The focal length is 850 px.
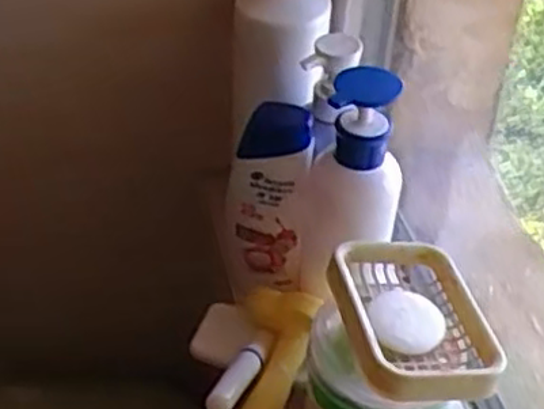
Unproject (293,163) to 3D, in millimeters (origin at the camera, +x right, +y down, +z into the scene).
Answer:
(15, -29, 600)

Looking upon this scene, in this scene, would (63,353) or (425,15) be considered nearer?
(425,15)

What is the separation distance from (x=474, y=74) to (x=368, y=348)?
24.4 cm

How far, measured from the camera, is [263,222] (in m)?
0.638

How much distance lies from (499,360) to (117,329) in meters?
0.471

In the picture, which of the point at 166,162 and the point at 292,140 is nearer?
the point at 292,140

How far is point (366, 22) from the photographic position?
0.697 metres

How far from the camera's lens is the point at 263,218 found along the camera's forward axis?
0.634 metres

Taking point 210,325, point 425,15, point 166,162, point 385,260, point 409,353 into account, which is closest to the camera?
point 409,353

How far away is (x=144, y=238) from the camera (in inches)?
33.08

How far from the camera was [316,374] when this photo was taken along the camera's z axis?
0.519 m

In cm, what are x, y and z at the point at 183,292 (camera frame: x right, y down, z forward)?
(-8.9, 8.9, 86.2)

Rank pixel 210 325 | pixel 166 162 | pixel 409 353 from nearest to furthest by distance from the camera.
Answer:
pixel 409 353
pixel 210 325
pixel 166 162

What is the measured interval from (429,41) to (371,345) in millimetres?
327

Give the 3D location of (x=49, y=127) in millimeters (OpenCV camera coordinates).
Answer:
(-201, -70, 770)

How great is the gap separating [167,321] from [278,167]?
1.062 feet

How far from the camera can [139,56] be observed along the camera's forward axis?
739mm

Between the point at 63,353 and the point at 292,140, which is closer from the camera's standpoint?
the point at 292,140

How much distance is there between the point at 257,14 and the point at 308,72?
0.208 ft

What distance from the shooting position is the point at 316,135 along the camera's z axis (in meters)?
0.610

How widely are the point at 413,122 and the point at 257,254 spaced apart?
8.55 inches

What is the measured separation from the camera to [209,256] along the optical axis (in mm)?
856

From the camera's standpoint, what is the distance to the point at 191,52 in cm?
75.4
